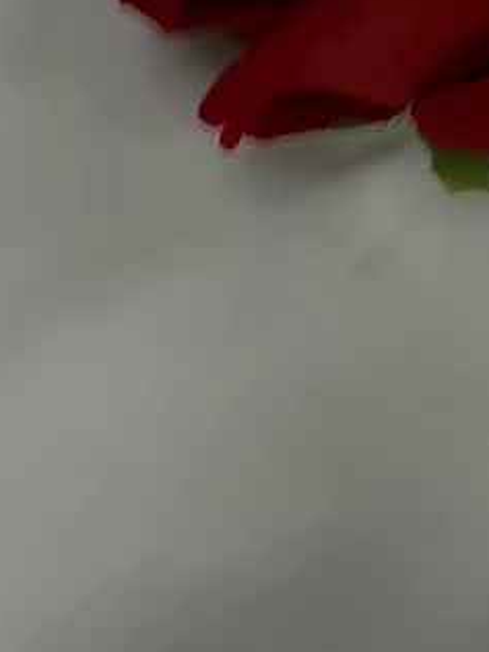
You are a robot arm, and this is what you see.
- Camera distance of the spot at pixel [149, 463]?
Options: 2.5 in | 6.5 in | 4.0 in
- 6.5 in
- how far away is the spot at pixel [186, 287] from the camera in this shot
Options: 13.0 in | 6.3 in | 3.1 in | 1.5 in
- 6.3 in
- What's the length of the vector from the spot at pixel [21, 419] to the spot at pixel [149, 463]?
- 1.0 in.
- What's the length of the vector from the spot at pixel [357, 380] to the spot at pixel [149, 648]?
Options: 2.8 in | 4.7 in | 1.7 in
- 2.8 in
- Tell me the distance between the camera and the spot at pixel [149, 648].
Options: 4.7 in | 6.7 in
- 6.7 in
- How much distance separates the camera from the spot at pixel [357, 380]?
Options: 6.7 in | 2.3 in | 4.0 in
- 6.7 in
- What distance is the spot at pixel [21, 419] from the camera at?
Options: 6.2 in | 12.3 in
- 6.2 in
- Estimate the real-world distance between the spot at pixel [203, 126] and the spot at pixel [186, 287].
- 1.2 in.
